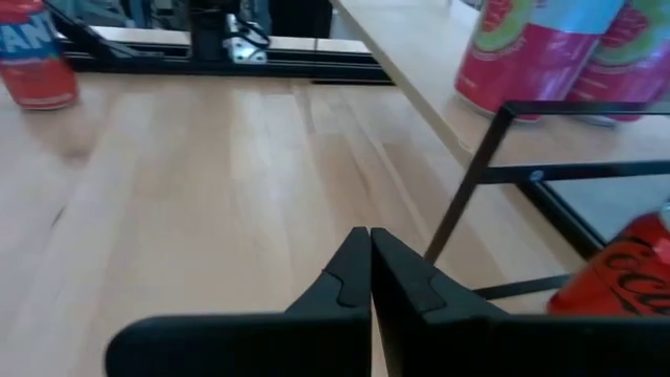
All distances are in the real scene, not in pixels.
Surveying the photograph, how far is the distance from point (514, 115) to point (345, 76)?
43.8 centimetres

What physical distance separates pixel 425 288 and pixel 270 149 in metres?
0.350

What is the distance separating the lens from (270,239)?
0.987 feet

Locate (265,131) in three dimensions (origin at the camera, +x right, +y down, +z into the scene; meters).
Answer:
(-0.086, -0.070, 0.425)

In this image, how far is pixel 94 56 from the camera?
46.5 centimetres

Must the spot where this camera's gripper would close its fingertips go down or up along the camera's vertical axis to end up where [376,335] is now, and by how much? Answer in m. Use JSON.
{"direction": "down", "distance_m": 0.089}

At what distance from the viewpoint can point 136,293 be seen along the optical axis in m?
0.247

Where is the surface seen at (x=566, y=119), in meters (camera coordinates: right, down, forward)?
(0.151, -0.044, 0.220)

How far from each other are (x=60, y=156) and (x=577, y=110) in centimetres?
43.2

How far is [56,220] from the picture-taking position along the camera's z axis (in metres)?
0.284

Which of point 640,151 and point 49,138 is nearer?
point 640,151

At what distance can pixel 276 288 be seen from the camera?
0.874 feet

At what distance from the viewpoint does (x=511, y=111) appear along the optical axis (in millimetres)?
150

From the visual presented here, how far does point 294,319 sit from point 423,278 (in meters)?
0.042

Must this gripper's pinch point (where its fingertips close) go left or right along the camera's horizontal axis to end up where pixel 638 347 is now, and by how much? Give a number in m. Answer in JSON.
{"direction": "right", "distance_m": 0.021}

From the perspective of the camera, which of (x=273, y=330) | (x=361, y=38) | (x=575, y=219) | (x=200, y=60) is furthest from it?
(x=200, y=60)

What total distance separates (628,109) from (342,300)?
18.7cm

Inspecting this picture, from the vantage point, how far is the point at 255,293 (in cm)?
26.0

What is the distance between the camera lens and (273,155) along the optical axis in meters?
0.391

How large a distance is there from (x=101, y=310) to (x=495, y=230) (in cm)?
34.7

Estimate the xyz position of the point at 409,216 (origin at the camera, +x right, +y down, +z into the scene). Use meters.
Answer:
(0.076, 0.029, 0.346)

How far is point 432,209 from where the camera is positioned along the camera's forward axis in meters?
0.358

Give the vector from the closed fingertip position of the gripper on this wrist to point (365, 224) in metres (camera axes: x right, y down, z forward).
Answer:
(0.019, 0.017, 0.220)

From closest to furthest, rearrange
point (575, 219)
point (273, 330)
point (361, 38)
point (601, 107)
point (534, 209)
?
point (273, 330), point (601, 107), point (361, 38), point (575, 219), point (534, 209)

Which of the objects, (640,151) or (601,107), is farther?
(640,151)

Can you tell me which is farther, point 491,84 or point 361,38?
point 361,38

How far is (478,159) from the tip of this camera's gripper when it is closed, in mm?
92
